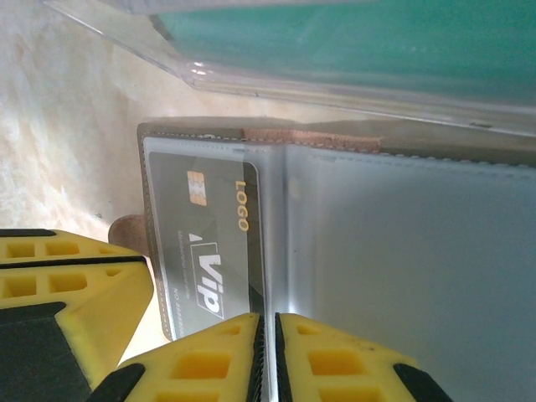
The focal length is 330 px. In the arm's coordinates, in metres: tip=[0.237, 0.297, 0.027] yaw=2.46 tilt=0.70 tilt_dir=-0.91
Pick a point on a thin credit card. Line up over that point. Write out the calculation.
Thin credit card: pixel (205, 198)
Where the gripper would land: (288, 314)
Error right in the picture ≈ -0.031 m
Error up in the picture ≈ 0.032 m
Picture right, in the arm's axes = (cos(yaw), sin(yaw)) = (cos(2.46), sin(2.46)) = (-0.777, 0.630)
Picture up, in the arm's axes = (-sin(yaw), cos(yaw)) = (-0.630, -0.777)
Move = error right × picture right + error up × picture up = -0.031 × (-0.777, 0.630) + 0.032 × (-0.630, -0.777) = (0.004, -0.044) m
Goal = tip + move = (0.237, 0.297) + (0.004, -0.044) = (0.241, 0.253) m
Distance to move = √(0.004² + (-0.044)²) = 0.044 m
Already lined up (within 0.02 m)? 0.044 ≥ 0.02, so no
